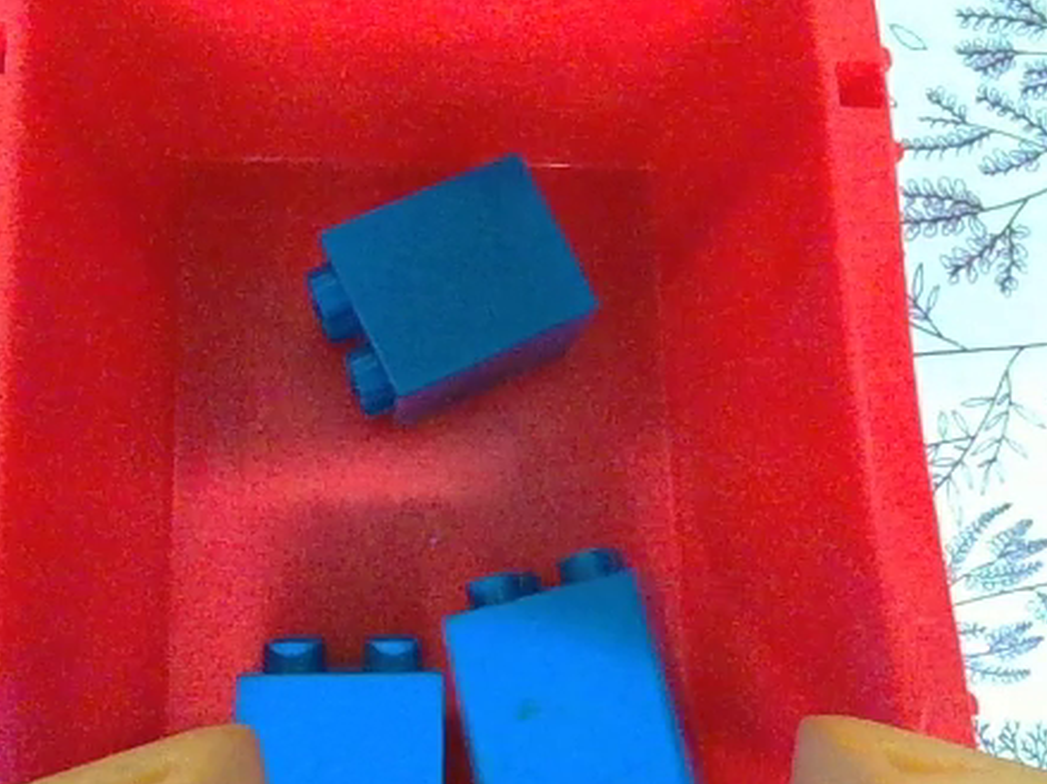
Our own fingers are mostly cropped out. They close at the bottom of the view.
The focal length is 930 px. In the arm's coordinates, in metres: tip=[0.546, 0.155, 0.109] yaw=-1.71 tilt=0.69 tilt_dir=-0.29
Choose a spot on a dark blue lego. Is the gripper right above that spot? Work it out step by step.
Dark blue lego: at (578, 758)
Going straight down, the gripper lands at: (487, 724)
Gap right in the picture ~ 0.014 m
Gap up in the picture ~ -0.006 m
Picture right, in the arm's axes = (cos(yaw), sin(yaw)) = (cos(-1.71), sin(-1.71)) = (-0.139, -0.990)
Picture up, in the arm's axes = (-sin(yaw), cos(yaw)) = (0.990, -0.139)
Move = gap right * picture right + gap up * picture up = 0.014 * (-0.139, -0.990) + (-0.006) * (0.990, -0.139) = (-0.008, -0.013) m
New position = tip + move = (0.546, 0.155) + (-0.008, -0.013) = (0.538, 0.142) m
Length of the move = sqrt((-0.008)**2 + (-0.013)**2) = 0.015 m
Lined up (within 0.02 m)? 0.015 < 0.02, so yes
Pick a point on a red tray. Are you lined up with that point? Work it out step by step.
Red tray: at (213, 46)
Going straight down, the gripper lands at: (487, 724)
Gap right in the picture ~ -0.044 m
Gap up in the picture ~ 0.106 m
Picture right, in the arm's axes = (cos(yaw), sin(yaw)) = (cos(-1.71), sin(-1.71)) = (-0.139, -0.990)
Picture up, in the arm's axes = (-sin(yaw), cos(yaw)) = (0.990, -0.139)
Move = gap right * picture right + gap up * picture up = -0.044 * (-0.139, -0.990) + 0.106 * (0.990, -0.139) = (0.111, 0.029) m
New position = tip + move = (0.546, 0.155) + (0.111, 0.029) = (0.657, 0.184) m
Length of the move = sqrt(0.111**2 + 0.029**2) = 0.115 m
Lined up (within 0.02 m)? 0.115 >= 0.02, so no
